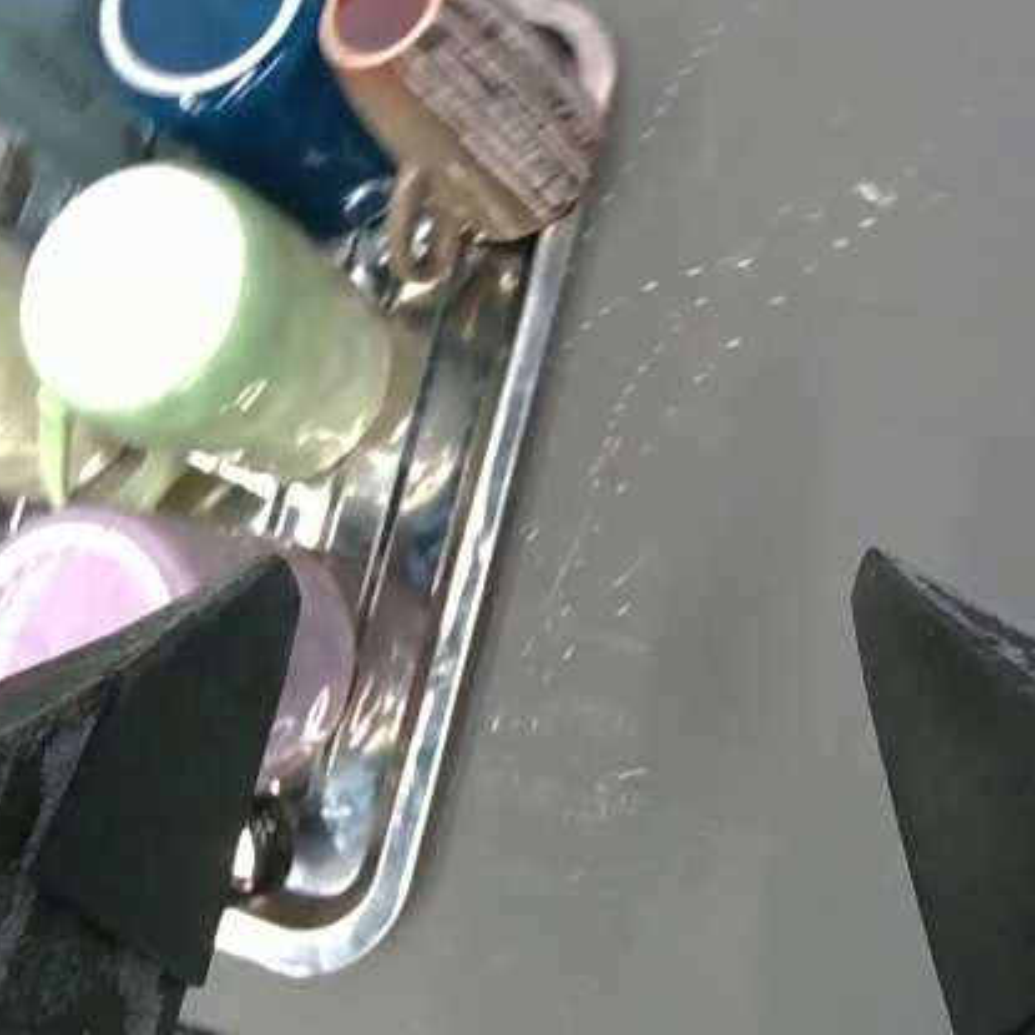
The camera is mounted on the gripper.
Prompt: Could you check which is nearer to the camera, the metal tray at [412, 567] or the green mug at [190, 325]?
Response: the green mug

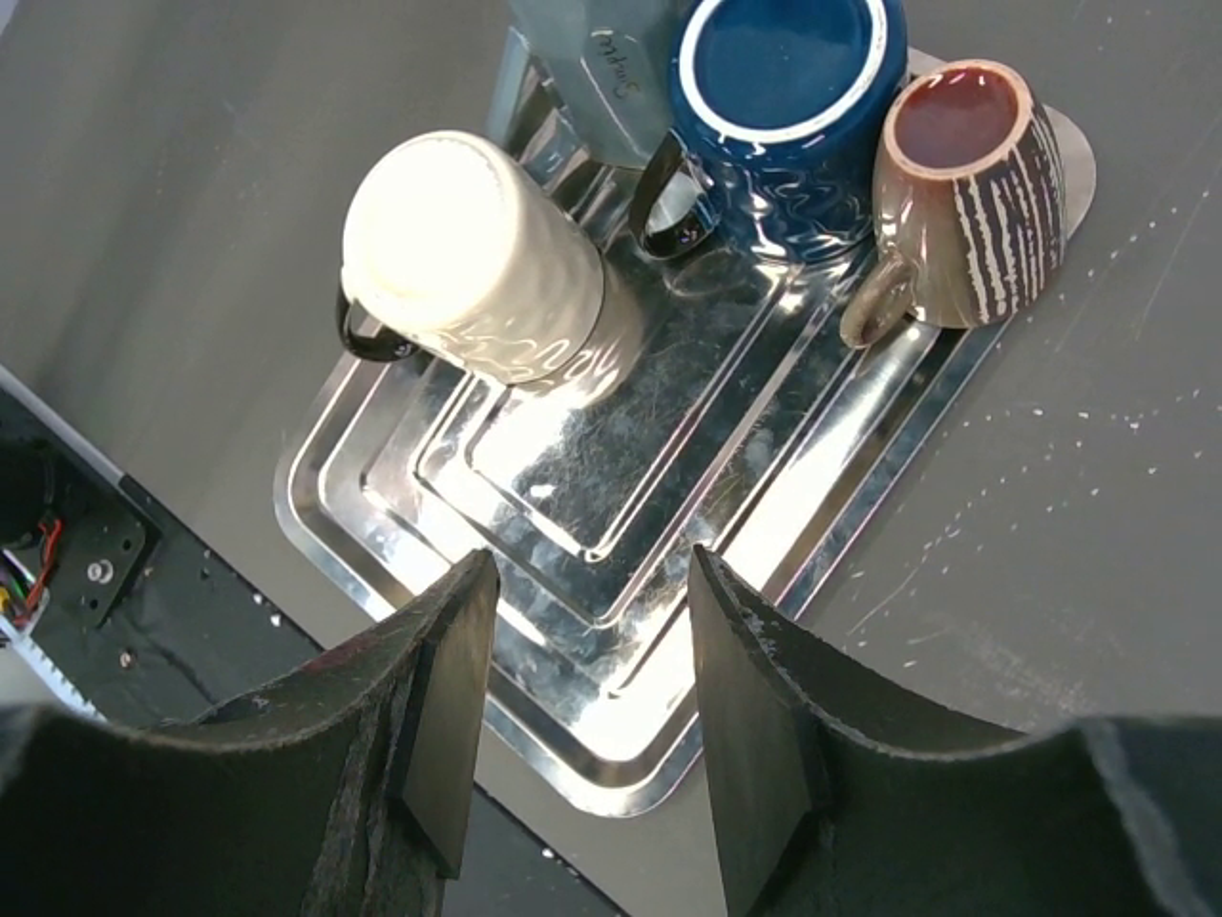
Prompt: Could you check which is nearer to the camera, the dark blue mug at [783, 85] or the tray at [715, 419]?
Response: the dark blue mug

